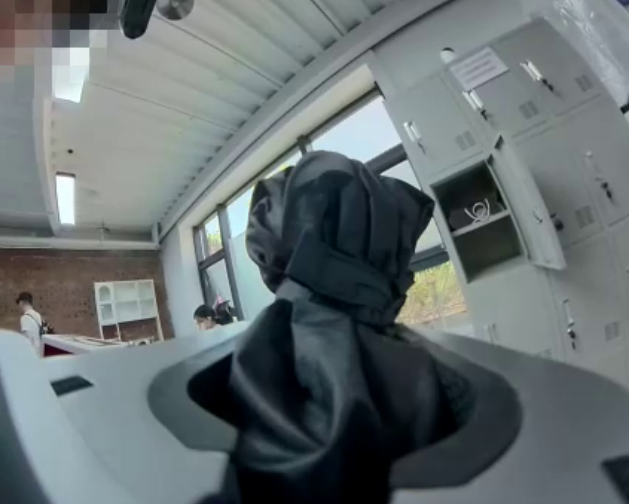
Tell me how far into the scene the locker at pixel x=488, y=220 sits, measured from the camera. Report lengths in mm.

Approximately 719 millimetres.

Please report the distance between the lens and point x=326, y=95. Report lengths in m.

Approximately 1.600 metres.

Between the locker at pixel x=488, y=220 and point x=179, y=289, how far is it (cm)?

Approximately 399.6 centimetres.

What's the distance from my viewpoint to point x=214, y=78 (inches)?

Approximately 57.5 inches.

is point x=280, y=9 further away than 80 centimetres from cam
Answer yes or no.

Yes.

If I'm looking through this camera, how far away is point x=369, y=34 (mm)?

Approximately 1163 millimetres.

